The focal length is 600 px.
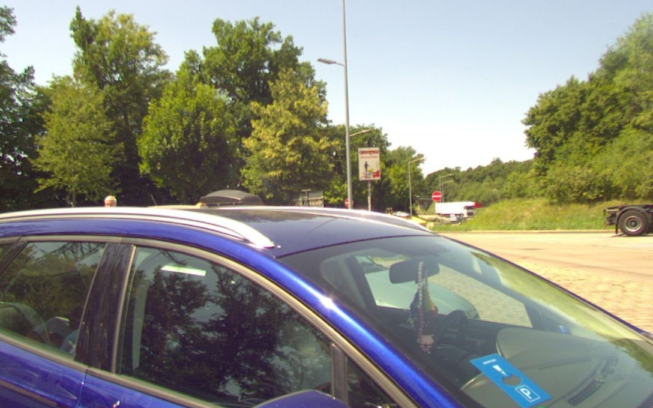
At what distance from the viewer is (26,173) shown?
3619cm

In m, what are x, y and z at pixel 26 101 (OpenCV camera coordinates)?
(-19.80, -6.56, 37.48)

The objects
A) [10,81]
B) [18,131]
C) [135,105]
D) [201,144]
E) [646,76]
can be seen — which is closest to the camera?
[201,144]

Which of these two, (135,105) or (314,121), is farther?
(135,105)

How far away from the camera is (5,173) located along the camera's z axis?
121 ft

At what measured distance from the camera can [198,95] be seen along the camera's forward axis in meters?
34.7

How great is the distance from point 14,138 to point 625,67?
46.2m

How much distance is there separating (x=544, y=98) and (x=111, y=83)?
118 feet

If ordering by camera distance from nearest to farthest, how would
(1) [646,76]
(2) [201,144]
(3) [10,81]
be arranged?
(2) [201,144], (3) [10,81], (1) [646,76]

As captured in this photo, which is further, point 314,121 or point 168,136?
point 168,136

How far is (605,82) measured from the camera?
171 ft

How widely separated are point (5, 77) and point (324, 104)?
28367 mm

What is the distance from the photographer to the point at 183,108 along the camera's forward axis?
34089mm

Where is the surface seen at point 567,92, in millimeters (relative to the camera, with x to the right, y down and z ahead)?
(18942, -8633, 50334)

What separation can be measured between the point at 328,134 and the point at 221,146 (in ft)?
41.3

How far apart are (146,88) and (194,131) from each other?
1771 centimetres

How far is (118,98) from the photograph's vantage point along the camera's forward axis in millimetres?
42141

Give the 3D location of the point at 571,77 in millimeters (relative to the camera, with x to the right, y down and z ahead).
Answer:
(19373, -9887, 50743)

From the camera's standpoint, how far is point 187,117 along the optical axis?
3428 cm

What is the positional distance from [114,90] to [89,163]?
12.8m

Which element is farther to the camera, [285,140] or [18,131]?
[18,131]

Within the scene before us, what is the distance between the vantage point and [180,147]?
33.7m

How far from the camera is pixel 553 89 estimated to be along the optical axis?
52396 millimetres
